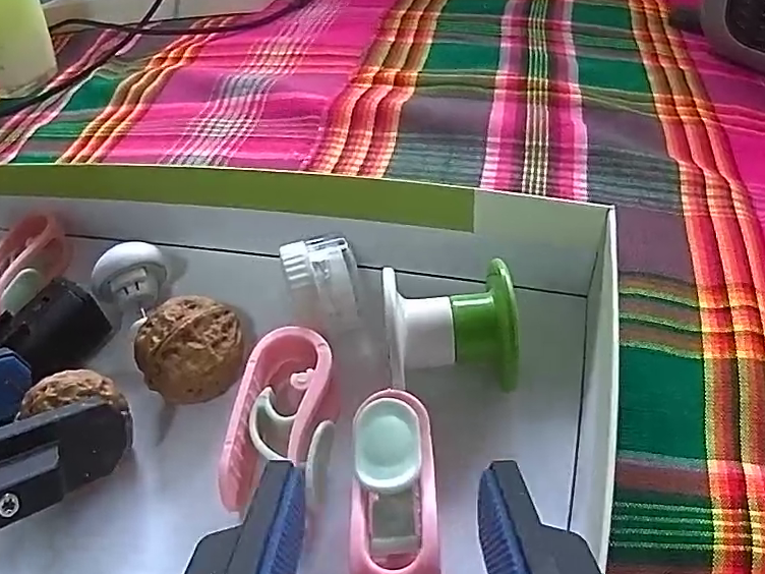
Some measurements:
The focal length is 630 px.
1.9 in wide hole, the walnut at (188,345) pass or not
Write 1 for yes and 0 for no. 1
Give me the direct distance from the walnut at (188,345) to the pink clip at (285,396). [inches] roughly 1.1 in
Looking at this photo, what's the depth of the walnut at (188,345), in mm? Looks like 155 mm.
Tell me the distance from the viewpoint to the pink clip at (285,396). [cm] The depth is 15.4 cm.
